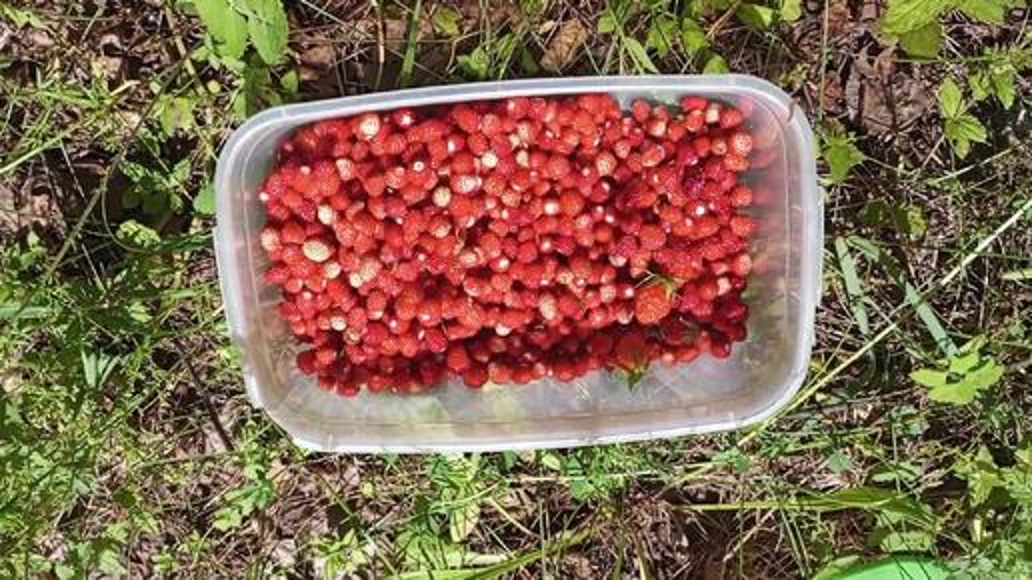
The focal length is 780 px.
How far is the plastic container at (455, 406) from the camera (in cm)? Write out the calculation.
Endpoints: (216, 277), (823, 242)
True size ≈ 22.2 cm
Apparent size = √((823 − 216)² + (277 − 242)²) = 608 px
Distance from the camera = focal length × true size ÷ apparent size = 780 × 22.2 ÷ 608 = 28.5 cm
